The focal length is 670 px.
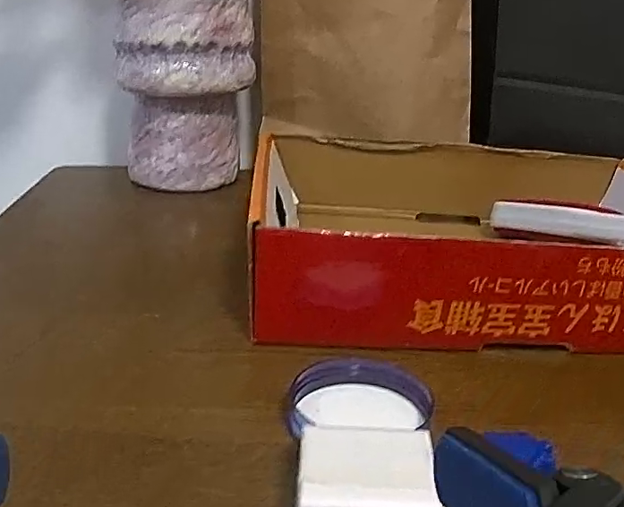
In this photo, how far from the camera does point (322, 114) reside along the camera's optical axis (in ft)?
2.07

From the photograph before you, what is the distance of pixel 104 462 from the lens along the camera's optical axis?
0.27 m

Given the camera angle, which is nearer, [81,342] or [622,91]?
[81,342]

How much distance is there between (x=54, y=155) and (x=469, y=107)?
0.45 m

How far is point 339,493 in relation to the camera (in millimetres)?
222

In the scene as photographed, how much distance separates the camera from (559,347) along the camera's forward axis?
380mm

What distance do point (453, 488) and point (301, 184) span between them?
44.5 cm

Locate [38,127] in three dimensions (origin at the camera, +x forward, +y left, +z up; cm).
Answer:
(69.3, 30.2, 14.3)

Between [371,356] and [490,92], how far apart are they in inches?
12.69

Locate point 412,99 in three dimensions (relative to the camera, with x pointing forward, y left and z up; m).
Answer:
(0.611, -0.096, 0.143)

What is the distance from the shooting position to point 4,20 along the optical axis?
2.116 feet

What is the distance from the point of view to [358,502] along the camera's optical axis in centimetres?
22.0

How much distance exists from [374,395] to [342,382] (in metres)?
0.02

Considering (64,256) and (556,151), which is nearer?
(64,256)

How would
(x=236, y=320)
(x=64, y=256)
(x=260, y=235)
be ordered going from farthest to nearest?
(x=64, y=256) > (x=236, y=320) > (x=260, y=235)

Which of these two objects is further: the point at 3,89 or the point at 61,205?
the point at 3,89

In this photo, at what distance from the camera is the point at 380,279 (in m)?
0.35

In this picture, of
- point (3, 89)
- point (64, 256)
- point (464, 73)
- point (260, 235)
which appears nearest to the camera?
point (260, 235)

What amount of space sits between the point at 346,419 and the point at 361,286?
0.08 metres

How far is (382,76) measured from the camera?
23.92 inches

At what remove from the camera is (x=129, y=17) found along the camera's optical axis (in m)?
0.54

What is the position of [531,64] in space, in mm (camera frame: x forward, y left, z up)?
(567, -202, 170)

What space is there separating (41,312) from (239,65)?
0.986 feet
